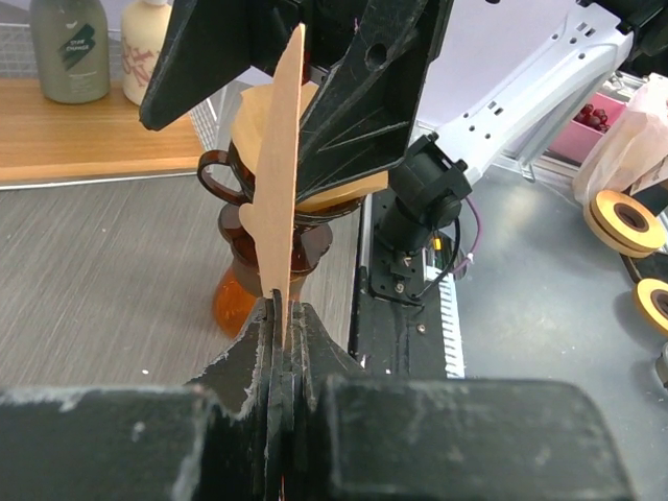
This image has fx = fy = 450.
lens-to-pixel 119,146 distance	54.3 centimeters
range to pixel 362,140	21.7 centimeters
depth reading for pixel 20,286	40.6 centimeters
pixel 662,44 distance from viewpoint	45.5 centimeters
depth of pixel 357,348	49.4 centimeters
straight-line distance pixel 606,20 to pixel 662,44	5.9 centimeters
viewer distance to pixel 115,288	44.0 centimeters
